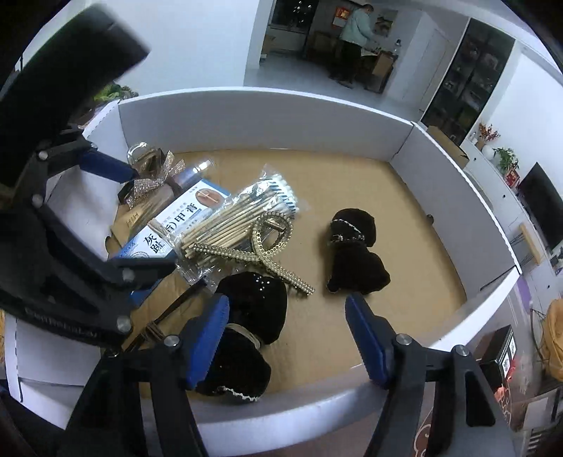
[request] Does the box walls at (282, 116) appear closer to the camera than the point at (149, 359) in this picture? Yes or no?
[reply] no
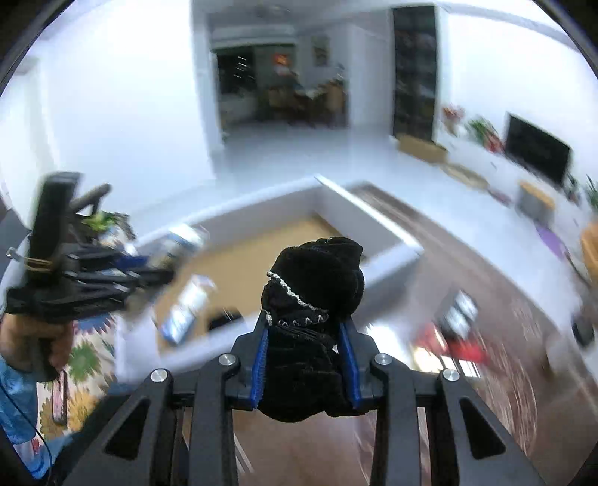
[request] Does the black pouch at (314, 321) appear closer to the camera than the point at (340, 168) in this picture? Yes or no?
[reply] yes
